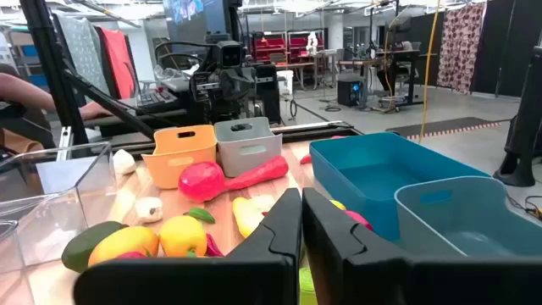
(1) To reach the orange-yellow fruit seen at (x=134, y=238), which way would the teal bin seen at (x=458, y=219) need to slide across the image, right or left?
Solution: left
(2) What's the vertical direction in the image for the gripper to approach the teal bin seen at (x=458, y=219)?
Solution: down
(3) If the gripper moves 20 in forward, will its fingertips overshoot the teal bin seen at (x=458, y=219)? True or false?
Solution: true
